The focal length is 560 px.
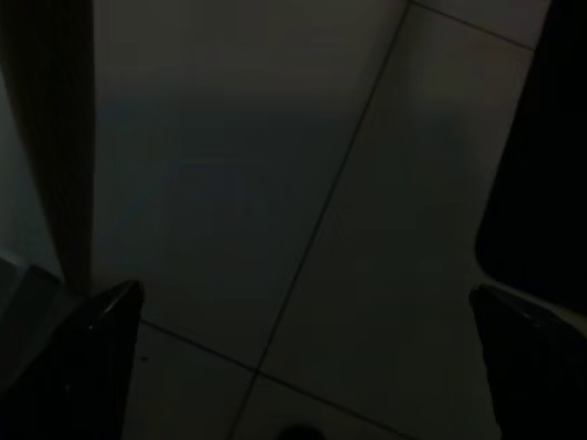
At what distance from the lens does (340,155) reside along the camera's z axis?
0.757 m

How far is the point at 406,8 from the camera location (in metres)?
0.833

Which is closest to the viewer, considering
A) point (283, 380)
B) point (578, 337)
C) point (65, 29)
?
point (578, 337)

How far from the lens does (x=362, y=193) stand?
2.436 feet

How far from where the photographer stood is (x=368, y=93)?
2.590 ft

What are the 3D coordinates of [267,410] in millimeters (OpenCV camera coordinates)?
(-31, 225, 647)

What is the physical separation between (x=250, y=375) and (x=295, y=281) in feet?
0.416

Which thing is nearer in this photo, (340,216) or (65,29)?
(65,29)

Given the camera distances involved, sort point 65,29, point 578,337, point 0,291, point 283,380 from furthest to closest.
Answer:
point 283,380 → point 0,291 → point 65,29 → point 578,337

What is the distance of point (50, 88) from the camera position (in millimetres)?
282

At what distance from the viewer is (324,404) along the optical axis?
65.5 cm

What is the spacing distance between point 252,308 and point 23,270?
0.263 m

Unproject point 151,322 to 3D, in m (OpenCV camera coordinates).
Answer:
(-0.171, 0.124, 0.660)

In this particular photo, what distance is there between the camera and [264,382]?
0.656m

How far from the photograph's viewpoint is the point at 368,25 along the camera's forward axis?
2.691 ft

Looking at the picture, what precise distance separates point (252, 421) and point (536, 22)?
694 millimetres

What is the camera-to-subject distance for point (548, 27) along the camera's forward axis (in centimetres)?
83.3

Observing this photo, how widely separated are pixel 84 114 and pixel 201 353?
15.82 inches

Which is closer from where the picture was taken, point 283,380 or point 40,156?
point 40,156

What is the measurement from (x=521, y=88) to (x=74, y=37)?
70.3 cm

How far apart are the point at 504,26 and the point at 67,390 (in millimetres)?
886

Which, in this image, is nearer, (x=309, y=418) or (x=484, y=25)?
(x=309, y=418)

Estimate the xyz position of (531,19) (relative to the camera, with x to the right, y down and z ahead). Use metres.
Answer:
(0.351, -0.296, 0.839)
